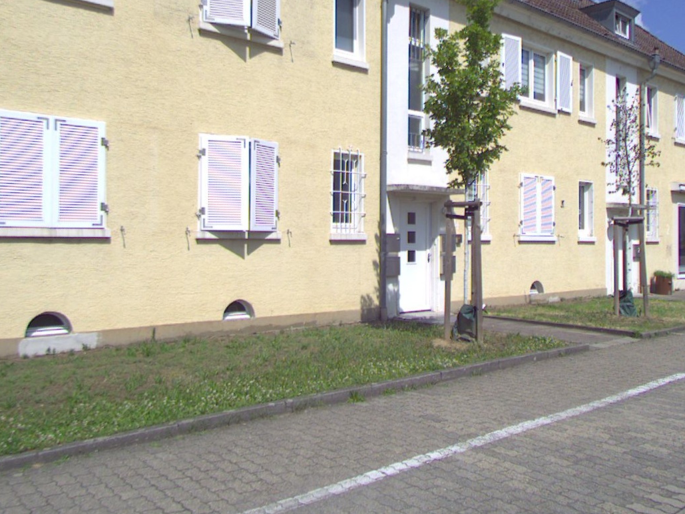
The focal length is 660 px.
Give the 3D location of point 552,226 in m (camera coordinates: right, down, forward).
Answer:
(4.85, -0.69, 15.22)

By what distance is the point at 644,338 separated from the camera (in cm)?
978

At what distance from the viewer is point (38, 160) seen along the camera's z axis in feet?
26.4

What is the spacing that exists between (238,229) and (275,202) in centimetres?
81

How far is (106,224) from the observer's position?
861 centimetres

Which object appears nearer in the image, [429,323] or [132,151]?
[132,151]

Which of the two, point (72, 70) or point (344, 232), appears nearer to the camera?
point (72, 70)

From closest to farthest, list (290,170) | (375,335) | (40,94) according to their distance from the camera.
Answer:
1. (40,94)
2. (375,335)
3. (290,170)

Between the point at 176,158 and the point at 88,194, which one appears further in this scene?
the point at 176,158

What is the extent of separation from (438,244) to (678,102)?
1124 centimetres

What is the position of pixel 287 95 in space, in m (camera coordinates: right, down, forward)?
(-0.88, -2.47, 10.44)

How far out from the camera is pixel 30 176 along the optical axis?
7.99 m

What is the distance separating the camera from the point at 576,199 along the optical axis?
52.2ft

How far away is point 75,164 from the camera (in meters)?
8.36

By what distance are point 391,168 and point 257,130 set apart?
2903mm

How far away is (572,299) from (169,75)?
420 inches

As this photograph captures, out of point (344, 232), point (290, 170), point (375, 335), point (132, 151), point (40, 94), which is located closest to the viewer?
point (40, 94)

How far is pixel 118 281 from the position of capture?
8.77 metres

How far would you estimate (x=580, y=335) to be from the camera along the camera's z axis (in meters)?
9.90

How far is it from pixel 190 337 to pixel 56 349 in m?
1.66

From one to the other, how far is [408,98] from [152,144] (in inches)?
268

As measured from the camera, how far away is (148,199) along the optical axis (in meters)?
8.98

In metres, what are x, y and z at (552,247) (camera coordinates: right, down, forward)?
(4.88, -0.22, 15.34)
